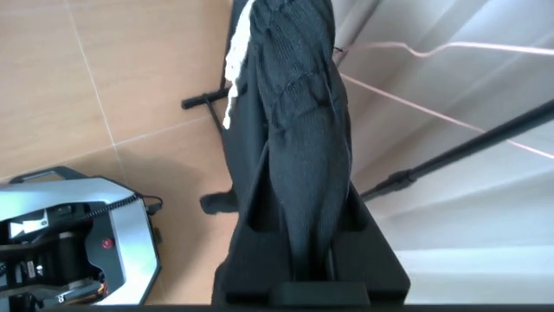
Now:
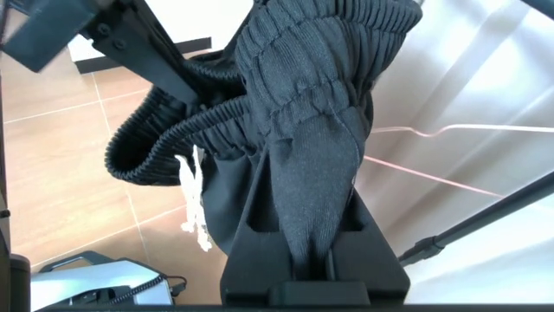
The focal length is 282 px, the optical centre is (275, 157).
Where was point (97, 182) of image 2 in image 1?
[69, 98]
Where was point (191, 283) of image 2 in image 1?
[168, 205]
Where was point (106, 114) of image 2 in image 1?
[76, 23]
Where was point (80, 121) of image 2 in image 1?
[44, 27]
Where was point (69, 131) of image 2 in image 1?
[32, 37]
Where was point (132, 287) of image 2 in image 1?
[107, 203]
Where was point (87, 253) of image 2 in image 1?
[59, 168]
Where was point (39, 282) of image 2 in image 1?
[9, 193]
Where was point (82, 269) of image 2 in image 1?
[55, 183]
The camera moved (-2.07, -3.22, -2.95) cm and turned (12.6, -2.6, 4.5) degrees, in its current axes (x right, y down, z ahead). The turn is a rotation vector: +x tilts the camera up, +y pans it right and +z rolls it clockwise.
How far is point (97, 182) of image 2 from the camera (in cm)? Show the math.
In image 1: (69, 98)
Lens distortion: small
Without the rotation = (69, 98) rotated by (-12.6, 2.6, -4.5) degrees = (89, 177)
Disparity in x = 89 - 97 = -8 px, too small to triangulate
Estimated depth ≈ 129.1 cm
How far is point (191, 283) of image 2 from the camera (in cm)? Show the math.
In image 1: (168, 205)
Lens distortion: small
Without the rotation = (168, 205) rotated by (-12.6, 2.6, -4.5) degrees = (183, 279)
Disparity in x = 183 - 191 = -8 px, too small to triangulate
Estimated depth ≈ 114.4 cm
